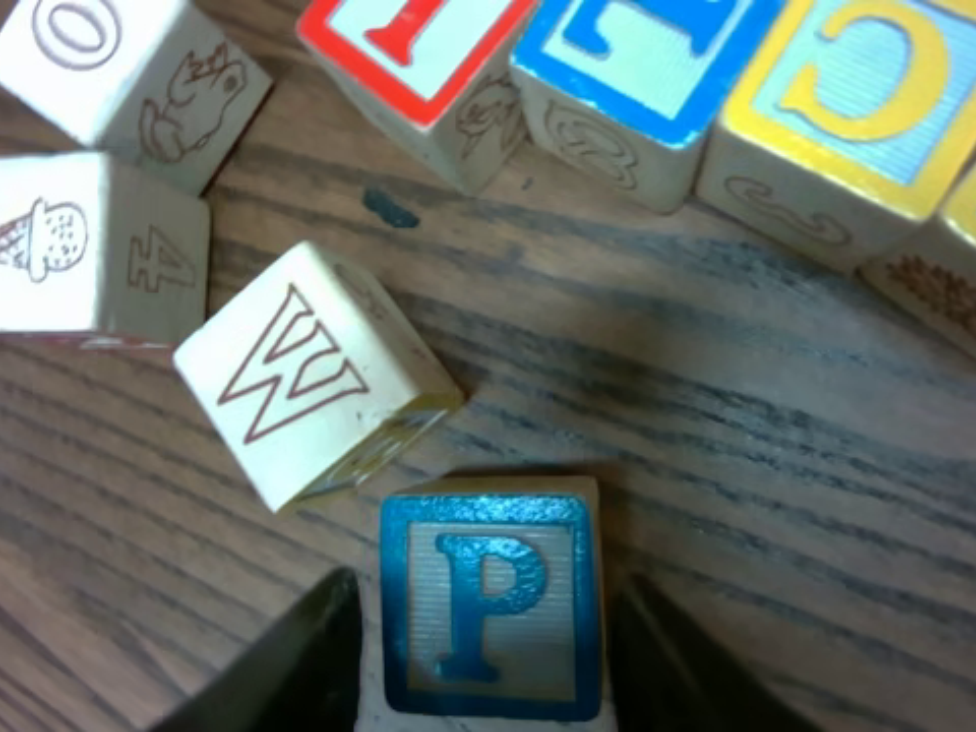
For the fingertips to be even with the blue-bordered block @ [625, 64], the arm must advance 2.8 centimetres.
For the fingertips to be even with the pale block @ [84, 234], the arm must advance 3.5 centimetres.
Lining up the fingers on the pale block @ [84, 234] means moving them 6.6 centimetres to the left and 4.5 centimetres up.
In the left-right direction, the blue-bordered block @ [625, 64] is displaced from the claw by 2.0 centimetres to the right.
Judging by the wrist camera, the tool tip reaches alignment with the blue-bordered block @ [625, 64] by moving up.
